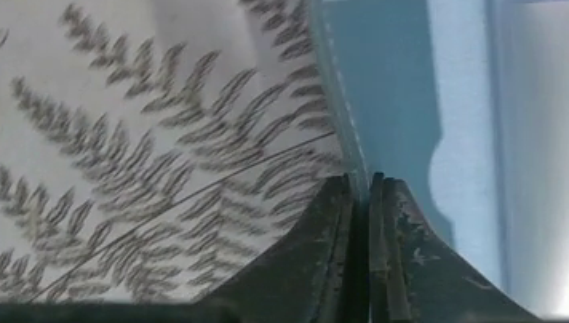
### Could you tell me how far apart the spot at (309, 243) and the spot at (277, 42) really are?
7.4 cm

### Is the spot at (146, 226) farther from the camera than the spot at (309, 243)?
Yes

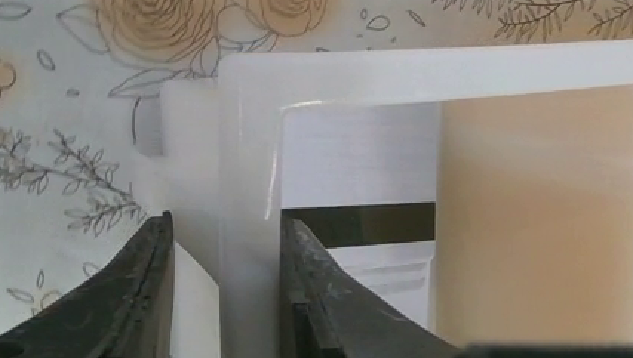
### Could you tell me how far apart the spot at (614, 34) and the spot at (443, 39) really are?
8.4 cm

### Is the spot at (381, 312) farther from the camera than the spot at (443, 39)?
No

